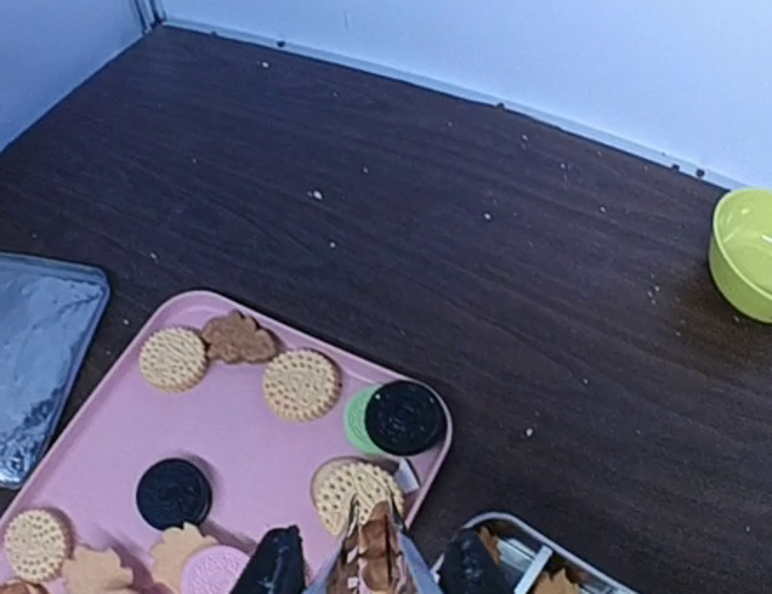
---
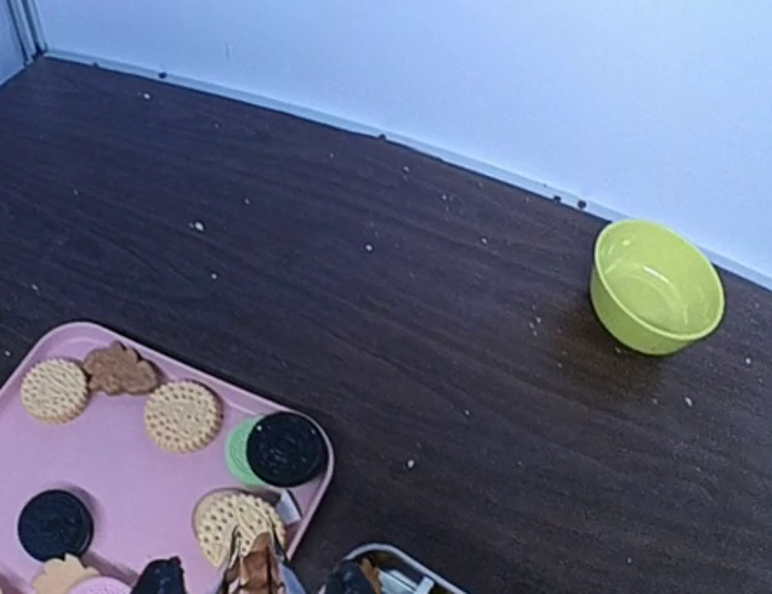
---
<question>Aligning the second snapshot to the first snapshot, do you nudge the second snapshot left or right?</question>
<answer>right</answer>
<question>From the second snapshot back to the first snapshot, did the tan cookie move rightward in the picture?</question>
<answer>yes</answer>
